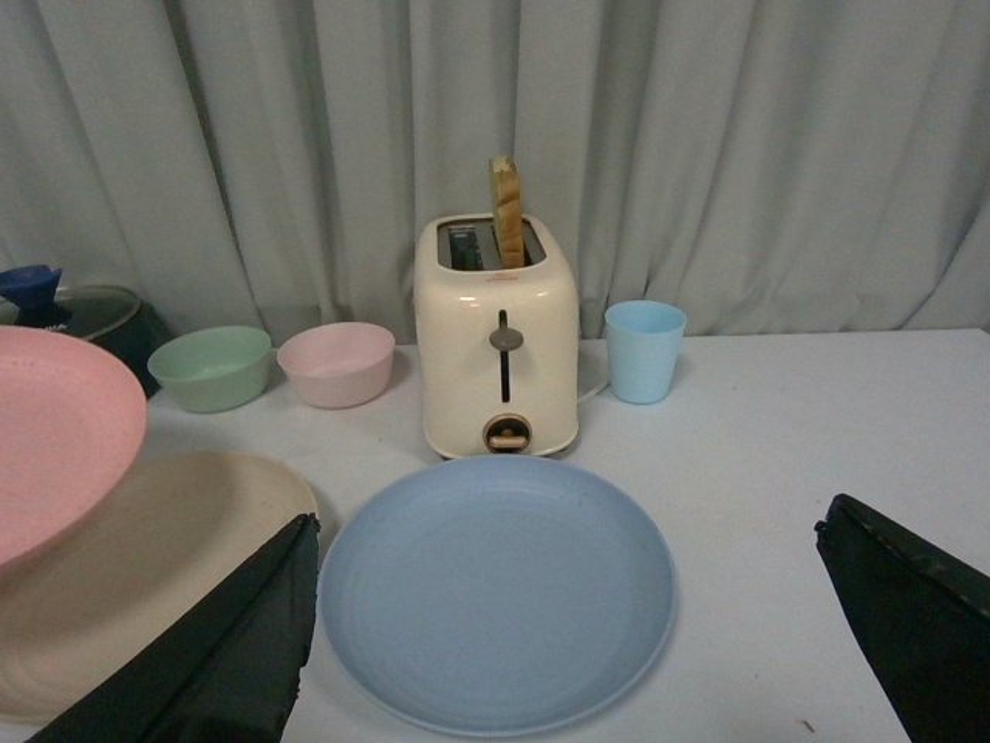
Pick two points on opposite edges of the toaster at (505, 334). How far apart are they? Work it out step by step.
True span ≈ 12.6 cm
Endpoints: (418, 339), (578, 330)
Apparent span = √((578 − 418)² + (339 − 330)²) = 160 px
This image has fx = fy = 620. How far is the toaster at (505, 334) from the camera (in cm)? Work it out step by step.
Depth = focal length × true span / apparent span = 620 × 12.6 / 160 = 48.8 cm
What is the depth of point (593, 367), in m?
0.664
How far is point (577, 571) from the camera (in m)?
0.417
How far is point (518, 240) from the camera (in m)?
0.505
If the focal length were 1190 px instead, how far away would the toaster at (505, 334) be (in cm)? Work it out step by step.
Depth = focal length × true span / apparent span = 1190 × 12.6 / 160 = 93.7 cm
